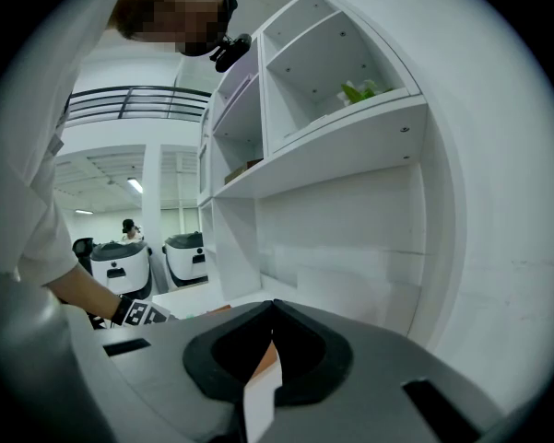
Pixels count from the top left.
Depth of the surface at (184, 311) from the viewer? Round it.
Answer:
The depth is 51 cm.
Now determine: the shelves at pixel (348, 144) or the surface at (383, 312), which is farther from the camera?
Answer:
Farther: the surface at (383, 312)
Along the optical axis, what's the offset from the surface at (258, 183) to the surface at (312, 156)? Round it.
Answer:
Roughly -19 cm.
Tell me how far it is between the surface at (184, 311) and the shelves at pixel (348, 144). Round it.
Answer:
It comes to 86 cm.
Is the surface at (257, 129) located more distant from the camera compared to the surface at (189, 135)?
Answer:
no
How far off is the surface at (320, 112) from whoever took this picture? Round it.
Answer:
Depth: 42 cm.
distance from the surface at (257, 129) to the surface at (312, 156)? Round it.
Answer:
Somewhere around 48 cm.
